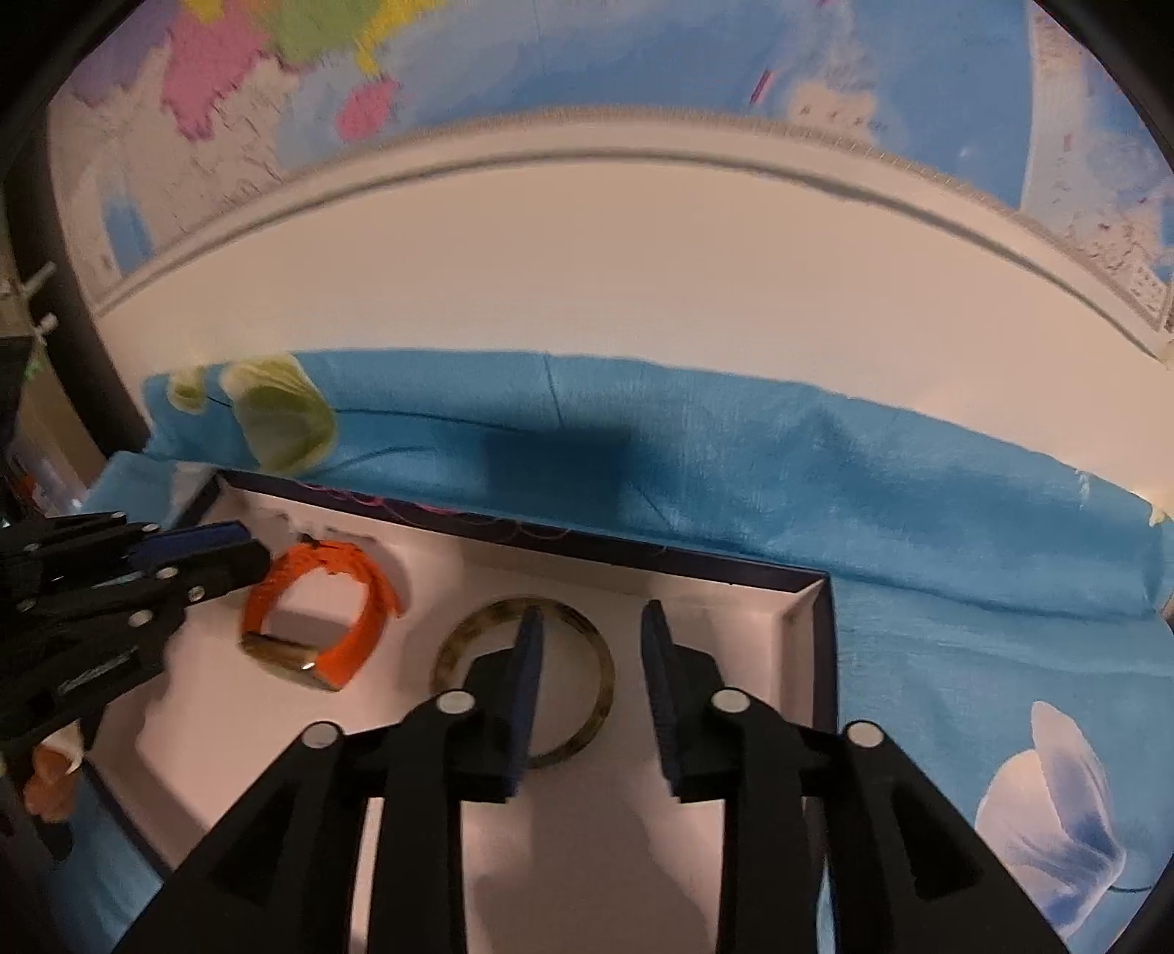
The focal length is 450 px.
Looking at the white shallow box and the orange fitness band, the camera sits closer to the white shallow box.
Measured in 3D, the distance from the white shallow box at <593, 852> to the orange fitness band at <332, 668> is 0.107 m.
